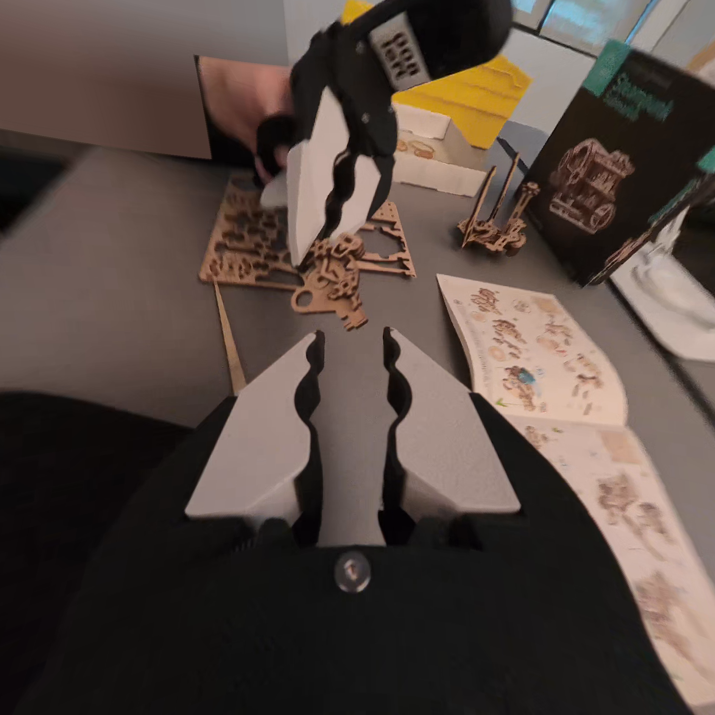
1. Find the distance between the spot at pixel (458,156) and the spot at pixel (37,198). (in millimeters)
573
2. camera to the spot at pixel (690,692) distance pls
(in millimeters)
158
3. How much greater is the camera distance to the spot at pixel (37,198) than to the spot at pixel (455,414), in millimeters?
295
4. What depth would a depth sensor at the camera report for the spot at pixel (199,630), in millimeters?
44
